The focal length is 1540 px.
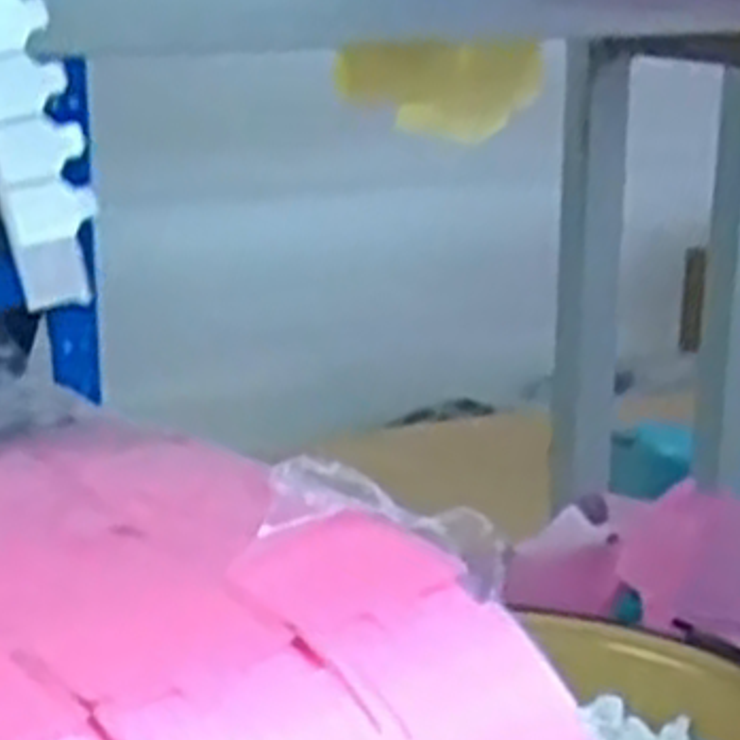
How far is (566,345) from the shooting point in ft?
3.828

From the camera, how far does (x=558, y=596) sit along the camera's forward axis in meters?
0.981

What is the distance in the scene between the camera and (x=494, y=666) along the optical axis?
536mm

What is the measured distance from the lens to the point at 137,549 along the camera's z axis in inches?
22.42

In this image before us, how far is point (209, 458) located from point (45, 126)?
0.592 feet

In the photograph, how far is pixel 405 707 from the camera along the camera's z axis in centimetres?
50.9

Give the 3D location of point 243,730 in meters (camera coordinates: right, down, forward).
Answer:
(-0.040, 0.114, 0.478)

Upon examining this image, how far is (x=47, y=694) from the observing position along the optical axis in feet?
1.559

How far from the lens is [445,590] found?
55.9cm

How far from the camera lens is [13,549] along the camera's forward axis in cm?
57.0

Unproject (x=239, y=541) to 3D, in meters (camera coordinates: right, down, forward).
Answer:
(-0.048, 0.063, 0.560)

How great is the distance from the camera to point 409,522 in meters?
0.592

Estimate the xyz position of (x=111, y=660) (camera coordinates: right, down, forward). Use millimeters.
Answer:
(-84, 95, 493)
